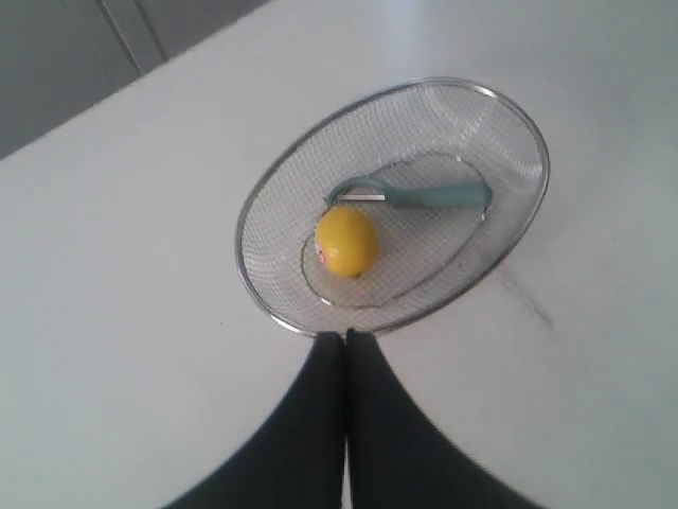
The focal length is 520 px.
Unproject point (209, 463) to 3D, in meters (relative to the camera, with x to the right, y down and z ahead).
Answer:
(-0.105, 0.190, 0.429)

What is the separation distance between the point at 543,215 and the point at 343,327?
22.6cm

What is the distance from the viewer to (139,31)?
962mm

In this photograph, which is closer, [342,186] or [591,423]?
[591,423]

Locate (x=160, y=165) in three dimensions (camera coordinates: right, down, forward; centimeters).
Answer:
(-20.4, -7.4, 60.2)

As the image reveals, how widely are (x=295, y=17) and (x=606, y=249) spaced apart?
1.603 feet

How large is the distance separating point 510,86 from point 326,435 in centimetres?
59.8

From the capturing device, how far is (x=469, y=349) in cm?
45.6

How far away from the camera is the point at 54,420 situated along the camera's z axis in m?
0.46

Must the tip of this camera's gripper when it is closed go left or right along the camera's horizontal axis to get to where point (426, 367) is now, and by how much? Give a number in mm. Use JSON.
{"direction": "right", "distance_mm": 75}

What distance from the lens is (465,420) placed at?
426 mm

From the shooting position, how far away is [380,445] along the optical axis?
0.07 metres

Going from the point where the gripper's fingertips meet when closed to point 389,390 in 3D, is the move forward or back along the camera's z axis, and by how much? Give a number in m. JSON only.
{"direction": "back", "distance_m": 0.030}

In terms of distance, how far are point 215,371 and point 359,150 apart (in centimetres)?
25.8

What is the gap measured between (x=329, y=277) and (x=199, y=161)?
8.64 inches

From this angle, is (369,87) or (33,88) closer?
(369,87)

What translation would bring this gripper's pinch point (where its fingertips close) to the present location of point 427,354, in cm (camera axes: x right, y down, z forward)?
(7.7, 7.7, 33.8)

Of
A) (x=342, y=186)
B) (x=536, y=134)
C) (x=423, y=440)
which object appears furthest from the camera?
(x=342, y=186)

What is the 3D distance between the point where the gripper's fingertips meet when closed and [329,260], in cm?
34.4

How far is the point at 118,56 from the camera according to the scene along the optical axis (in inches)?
38.39

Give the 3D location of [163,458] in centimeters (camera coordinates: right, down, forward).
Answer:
(-14.4, 18.8, 43.6)

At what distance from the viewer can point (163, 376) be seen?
47.3 centimetres

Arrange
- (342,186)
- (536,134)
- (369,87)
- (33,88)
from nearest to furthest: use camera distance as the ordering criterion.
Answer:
1. (536,134)
2. (342,186)
3. (369,87)
4. (33,88)

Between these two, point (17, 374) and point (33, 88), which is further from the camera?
point (33, 88)

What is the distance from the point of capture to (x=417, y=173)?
1.782 ft

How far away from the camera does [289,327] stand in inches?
16.39

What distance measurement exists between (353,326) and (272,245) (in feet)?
0.36
